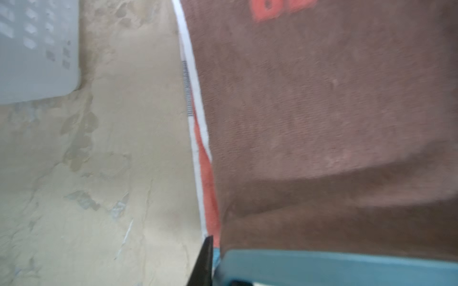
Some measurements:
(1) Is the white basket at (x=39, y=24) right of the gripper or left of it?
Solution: left
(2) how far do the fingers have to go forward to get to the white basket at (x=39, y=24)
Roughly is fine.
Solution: 0.08 m
